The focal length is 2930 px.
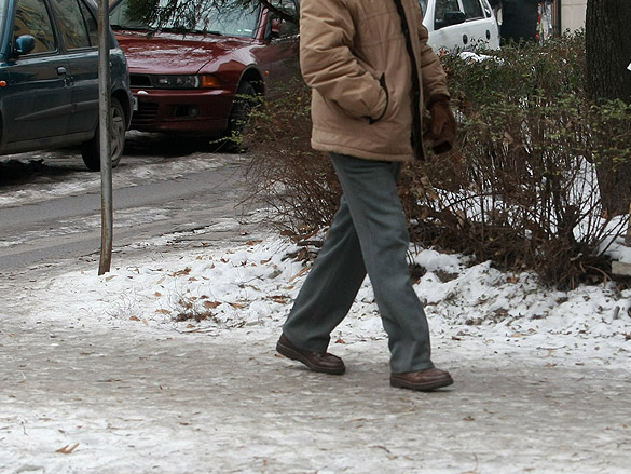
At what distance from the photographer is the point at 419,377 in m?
12.2

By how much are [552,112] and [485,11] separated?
22694mm

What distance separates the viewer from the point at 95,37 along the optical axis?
96.2 feet

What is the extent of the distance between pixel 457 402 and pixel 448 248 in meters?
3.54

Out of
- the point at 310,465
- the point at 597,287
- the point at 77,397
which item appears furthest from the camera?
the point at 597,287

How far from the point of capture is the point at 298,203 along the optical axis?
16.3 metres

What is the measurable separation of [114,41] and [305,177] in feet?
46.5

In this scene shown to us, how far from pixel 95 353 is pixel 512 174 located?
88.1 inches

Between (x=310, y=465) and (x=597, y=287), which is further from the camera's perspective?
(x=597, y=287)

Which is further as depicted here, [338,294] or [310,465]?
[338,294]

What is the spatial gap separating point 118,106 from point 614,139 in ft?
50.5

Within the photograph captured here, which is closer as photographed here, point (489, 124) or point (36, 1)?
point (489, 124)

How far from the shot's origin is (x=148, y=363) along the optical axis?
13.7 metres

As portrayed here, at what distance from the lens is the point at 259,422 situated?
37.6ft

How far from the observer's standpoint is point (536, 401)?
12014mm

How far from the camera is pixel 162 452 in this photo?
10.7m

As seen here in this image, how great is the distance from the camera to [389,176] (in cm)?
1215

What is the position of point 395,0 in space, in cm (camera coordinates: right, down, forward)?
(33, -97, 1207)

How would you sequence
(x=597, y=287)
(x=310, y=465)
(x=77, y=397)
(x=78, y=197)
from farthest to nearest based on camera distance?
(x=78, y=197)
(x=597, y=287)
(x=77, y=397)
(x=310, y=465)

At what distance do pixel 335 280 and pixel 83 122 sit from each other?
626 inches

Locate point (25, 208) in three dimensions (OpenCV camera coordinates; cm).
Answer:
(-244, -24, 2473)

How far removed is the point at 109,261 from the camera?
1723 centimetres

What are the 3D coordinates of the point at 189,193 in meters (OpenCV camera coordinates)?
(-1.15, -0.39, 26.66)
